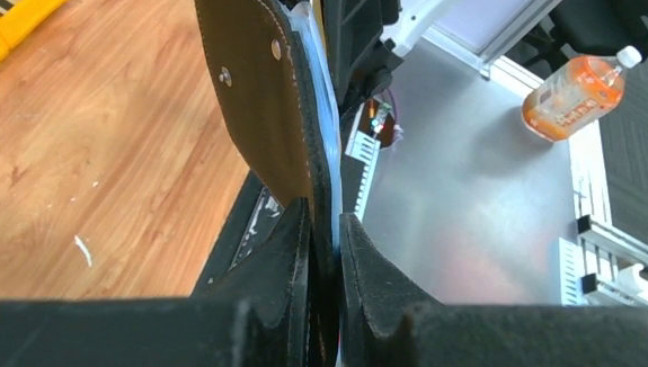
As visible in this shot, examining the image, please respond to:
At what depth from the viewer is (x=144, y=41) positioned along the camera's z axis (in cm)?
60.7

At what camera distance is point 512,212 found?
755mm

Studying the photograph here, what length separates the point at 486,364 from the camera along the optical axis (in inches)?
1.26

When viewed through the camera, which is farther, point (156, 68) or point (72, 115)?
point (156, 68)

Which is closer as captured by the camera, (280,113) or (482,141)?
(280,113)

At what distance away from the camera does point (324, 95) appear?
0.126m

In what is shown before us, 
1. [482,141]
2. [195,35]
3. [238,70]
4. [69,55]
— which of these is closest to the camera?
[238,70]

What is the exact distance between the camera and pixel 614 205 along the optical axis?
2407mm

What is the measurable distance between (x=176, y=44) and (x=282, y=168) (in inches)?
20.99

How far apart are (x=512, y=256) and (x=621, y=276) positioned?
22.5cm

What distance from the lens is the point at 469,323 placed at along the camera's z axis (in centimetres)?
3.4

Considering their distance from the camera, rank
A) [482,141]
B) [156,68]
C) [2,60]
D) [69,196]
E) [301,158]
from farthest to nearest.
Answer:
[482,141], [156,68], [2,60], [69,196], [301,158]

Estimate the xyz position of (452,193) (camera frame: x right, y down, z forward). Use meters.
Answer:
(0.189, 0.013, 0.718)

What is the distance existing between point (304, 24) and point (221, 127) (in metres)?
0.484

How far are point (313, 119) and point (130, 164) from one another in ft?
1.485

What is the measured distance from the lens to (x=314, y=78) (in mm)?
124

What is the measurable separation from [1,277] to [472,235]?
22.07 inches

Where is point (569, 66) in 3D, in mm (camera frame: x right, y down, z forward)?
(412, -196, 797)

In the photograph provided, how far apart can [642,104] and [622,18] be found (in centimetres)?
111.5

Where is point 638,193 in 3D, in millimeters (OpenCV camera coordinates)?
(1678, 50, 2559)

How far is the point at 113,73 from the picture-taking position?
1.860ft

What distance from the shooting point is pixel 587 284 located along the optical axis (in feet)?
2.420

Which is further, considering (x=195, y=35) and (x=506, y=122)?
(x=506, y=122)
